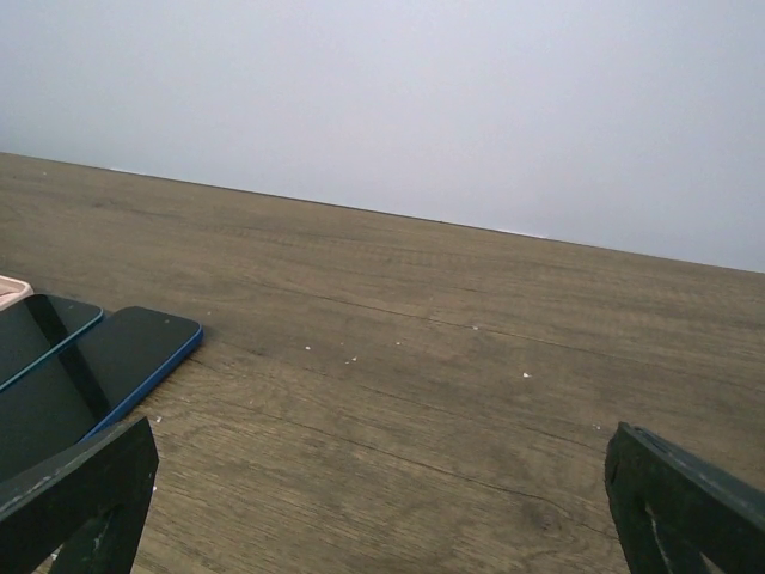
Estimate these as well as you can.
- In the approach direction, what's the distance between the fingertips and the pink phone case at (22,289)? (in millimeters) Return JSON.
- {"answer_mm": 241}
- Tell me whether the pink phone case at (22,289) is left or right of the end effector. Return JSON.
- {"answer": "left"}
